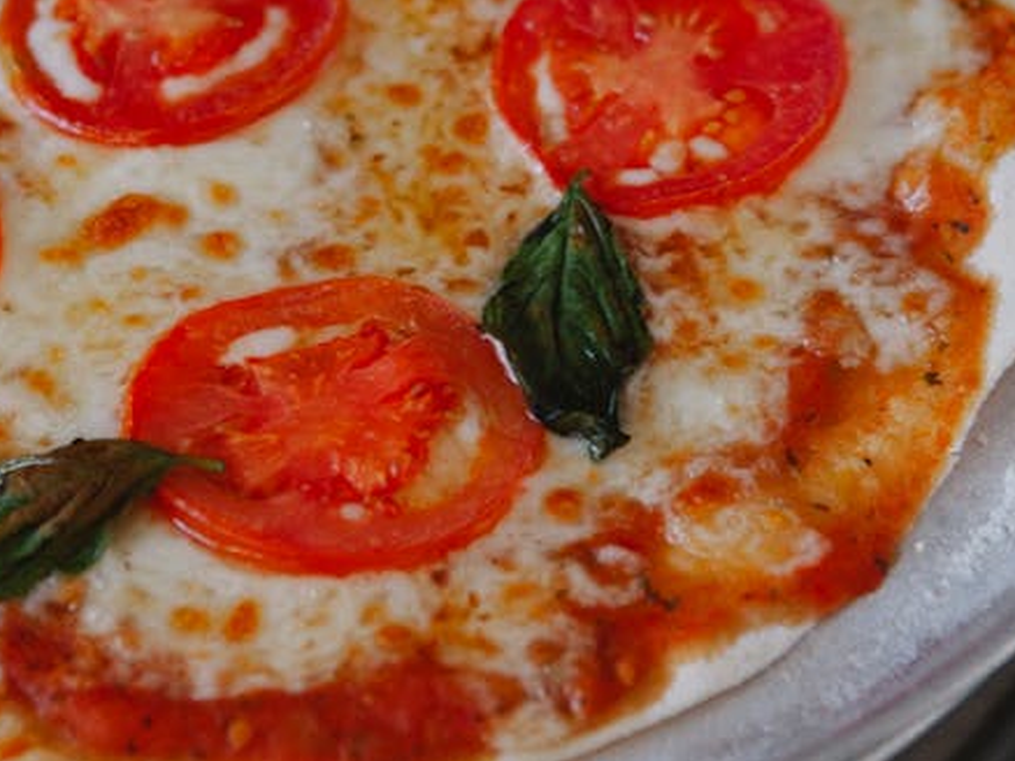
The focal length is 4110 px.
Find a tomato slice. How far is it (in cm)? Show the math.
Position in the image: (335, 425)
Edge pixels: (126, 409), (544, 441)
Span in the image = sqrt((544 - 126)**2 + (441 - 409)**2) = 419 px
True span ~ 6.6 cm
Distance from the camera = focal length * true span / span in the image = 4110 * 6.6 / 419 = 64.7 cm
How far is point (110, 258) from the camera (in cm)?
68.5
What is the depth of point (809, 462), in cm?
64.9
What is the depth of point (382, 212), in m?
0.69
